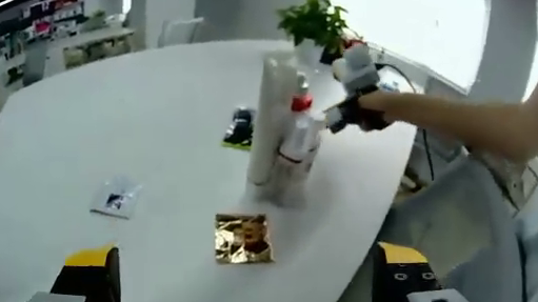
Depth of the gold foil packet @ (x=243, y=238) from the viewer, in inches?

Around 9in

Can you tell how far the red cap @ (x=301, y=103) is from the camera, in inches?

Around 10in

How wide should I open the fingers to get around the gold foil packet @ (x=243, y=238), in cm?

Around 6cm

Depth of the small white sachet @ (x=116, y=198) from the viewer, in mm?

Around 264mm

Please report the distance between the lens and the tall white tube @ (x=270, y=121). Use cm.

Around 22cm

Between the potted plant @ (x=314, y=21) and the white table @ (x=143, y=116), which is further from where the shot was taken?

The potted plant

